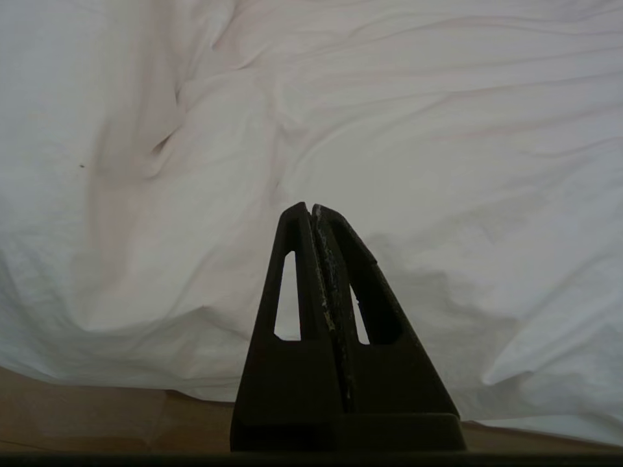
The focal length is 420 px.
From where the camera sits, does point 253,66 lie nearer than point 64,136? Return a boolean.
false
Does point 609,110 or point 47,251 sit farther from the camera?
point 609,110
Is point 246,191 further away from the camera than point 487,50? Return a boolean.
false
Could you work out the distance between point 64,136 and point 47,251?
about 2.8 in
Point 165,259 — depth?
about 12.4 in
How much distance lies between point 487,50 and point 253,66, point to point?
about 9.8 in
